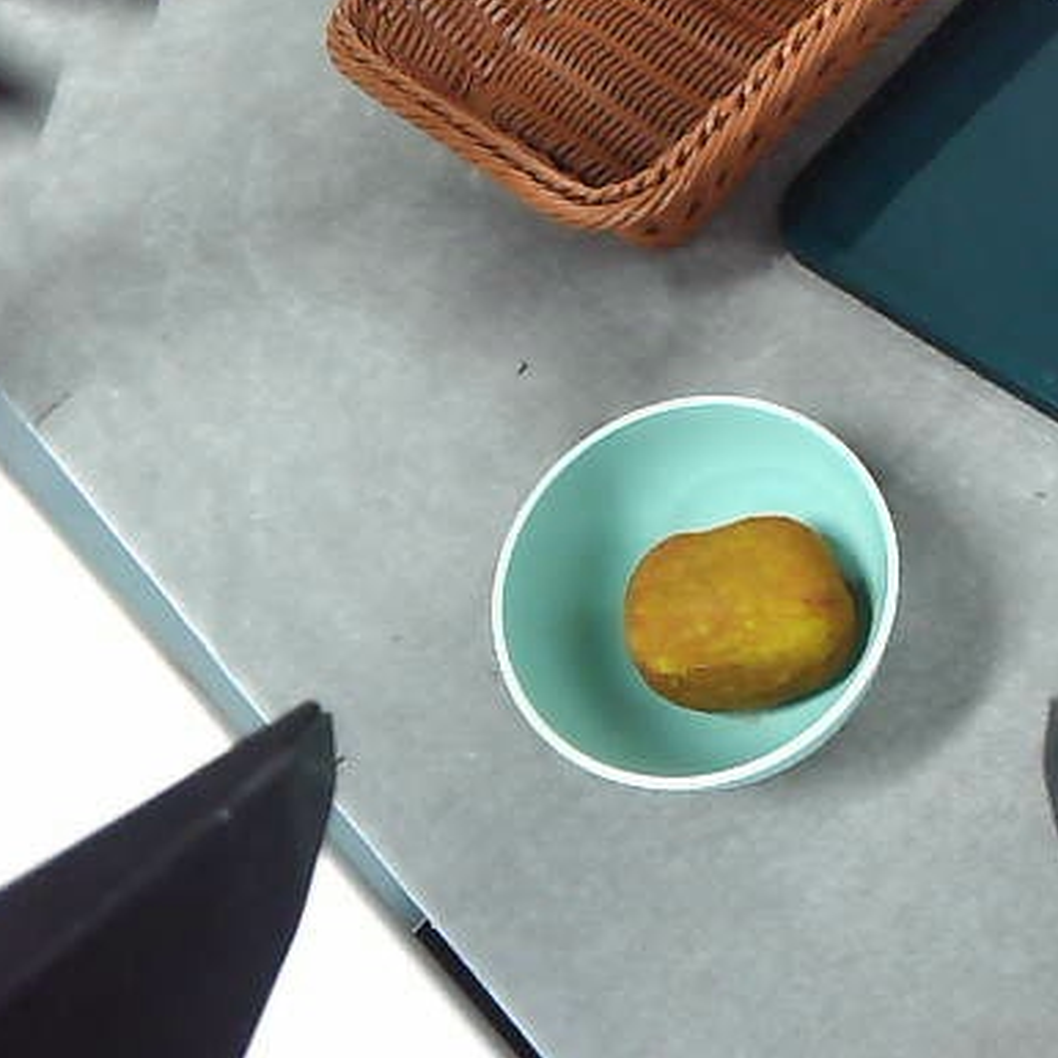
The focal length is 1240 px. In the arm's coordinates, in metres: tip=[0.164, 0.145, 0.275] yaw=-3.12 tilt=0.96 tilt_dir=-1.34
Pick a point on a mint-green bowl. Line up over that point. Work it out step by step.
Mint-green bowl: at (682, 465)
Spot straight below the gripper: (955, 1047)
Gap right in the picture ≈ -0.065 m
Gap up in the picture ≈ 0.166 m
Picture right, in the arm's axes = (cos(yaw), sin(yaw)) = (cos(-3.12), sin(-3.12)) = (-1.000, -0.022)
Picture up, in the arm's axes = (-sin(yaw), cos(yaw)) = (0.022, -1.000)
Move = gap right * picture right + gap up * picture up = -0.065 * (-1.000, -0.022) + 0.166 * (0.022, -1.000) = (0.069, -0.165) m
Target = tip + move = (0.164, 0.145) + (0.069, -0.165) = (0.233, -0.020) m
Length of the move = sqrt(0.069^2 + (-0.165)^2) = 0.179 m
Lined up to begin with (within 0.02 m)? 0.179 >= 0.02, so no
